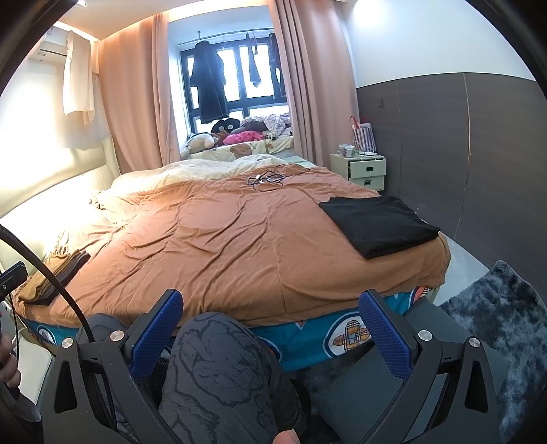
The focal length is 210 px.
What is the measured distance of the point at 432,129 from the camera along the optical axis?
1115mm

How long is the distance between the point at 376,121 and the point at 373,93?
0.301m

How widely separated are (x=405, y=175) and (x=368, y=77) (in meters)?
1.063

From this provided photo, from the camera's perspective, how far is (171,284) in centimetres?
41.1

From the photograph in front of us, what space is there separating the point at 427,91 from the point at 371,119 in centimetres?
79.0

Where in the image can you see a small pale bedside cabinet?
(366, 169)

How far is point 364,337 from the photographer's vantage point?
1.560 feet

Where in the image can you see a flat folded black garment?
(378, 223)

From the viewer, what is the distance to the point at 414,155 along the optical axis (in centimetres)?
138.8

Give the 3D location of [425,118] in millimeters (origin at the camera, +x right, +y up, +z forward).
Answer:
(1162, 823, 1139)

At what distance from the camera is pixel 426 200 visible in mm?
1362

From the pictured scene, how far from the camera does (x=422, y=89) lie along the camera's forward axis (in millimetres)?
1048

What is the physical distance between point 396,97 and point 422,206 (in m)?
0.959

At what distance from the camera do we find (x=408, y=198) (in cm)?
158.3

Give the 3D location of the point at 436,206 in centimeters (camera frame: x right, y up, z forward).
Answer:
(126.5, 16.1, 127.0)

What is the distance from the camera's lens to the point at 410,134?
1362mm

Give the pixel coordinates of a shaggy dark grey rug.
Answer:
(503,314)
